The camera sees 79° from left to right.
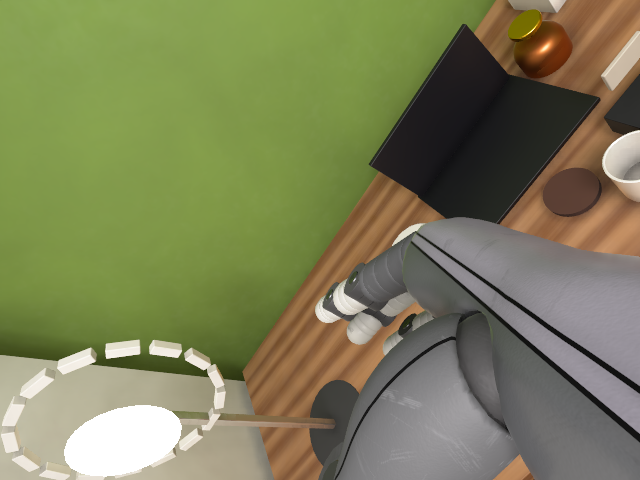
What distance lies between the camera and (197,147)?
3.555 feet

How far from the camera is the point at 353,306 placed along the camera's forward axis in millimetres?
170

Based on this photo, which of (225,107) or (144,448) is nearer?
(144,448)

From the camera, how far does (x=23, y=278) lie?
42.78 inches

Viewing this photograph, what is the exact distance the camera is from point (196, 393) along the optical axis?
1.300 meters

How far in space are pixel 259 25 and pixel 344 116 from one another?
35.8 cm

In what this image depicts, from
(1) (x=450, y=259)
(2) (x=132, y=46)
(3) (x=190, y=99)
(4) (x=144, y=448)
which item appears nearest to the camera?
(1) (x=450, y=259)

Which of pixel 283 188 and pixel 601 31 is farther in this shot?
pixel 283 188

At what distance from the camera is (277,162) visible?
120.2 cm

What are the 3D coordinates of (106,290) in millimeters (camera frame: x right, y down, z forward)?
(-662, 157, 1204)

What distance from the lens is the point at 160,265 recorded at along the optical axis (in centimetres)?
123.1

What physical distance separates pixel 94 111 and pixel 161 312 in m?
0.678

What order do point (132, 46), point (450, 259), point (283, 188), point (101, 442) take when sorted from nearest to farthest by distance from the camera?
1. point (450, 259)
2. point (101, 442)
3. point (132, 46)
4. point (283, 188)

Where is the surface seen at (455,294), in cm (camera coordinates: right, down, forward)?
(3.0, 1.2, 8.6)

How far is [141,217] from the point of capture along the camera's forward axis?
1126 mm

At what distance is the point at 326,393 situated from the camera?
1.076 metres

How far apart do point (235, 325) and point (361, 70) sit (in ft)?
3.287

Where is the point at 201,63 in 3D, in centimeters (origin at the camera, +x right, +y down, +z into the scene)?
(-29.9, -44.5, 97.9)

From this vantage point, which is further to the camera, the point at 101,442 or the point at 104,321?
the point at 104,321

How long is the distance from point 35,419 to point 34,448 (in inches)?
3.04

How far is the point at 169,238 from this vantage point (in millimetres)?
1195

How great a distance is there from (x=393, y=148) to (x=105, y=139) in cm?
72.1

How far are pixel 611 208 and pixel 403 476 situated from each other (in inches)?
31.65
